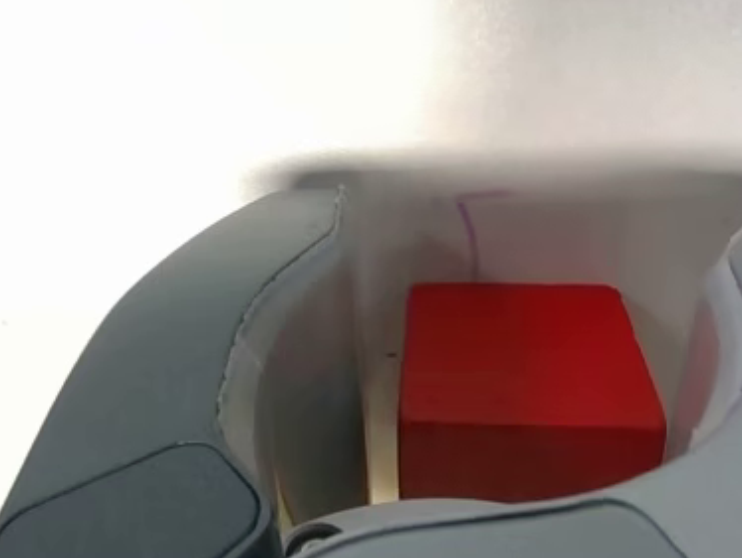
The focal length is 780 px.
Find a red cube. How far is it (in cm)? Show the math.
Location: (528, 404)
Opposite edges: (401, 393), (655, 393)
Size in the image = 655 − 401 = 254 px
Actual size ≈ 3.8 cm
Distance from the camera = focal length × actual size ÷ size in the image = 780 × 3.8 ÷ 254 = 11.7 cm
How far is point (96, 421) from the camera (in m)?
0.079
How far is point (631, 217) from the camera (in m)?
0.141
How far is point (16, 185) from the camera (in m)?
0.150
